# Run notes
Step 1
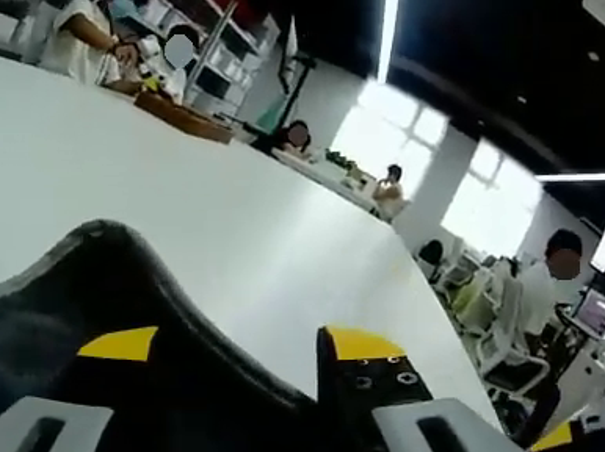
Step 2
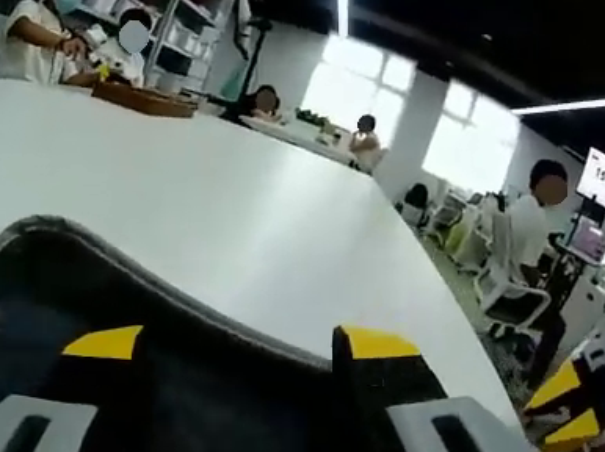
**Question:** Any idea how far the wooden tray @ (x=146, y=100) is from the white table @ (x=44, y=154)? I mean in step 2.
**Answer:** 2.1 feet

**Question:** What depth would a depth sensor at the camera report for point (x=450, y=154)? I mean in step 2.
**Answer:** 16.2 feet

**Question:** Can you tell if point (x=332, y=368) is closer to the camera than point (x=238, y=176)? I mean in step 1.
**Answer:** yes

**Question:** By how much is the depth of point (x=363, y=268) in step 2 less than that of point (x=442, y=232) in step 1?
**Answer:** 15.2 feet

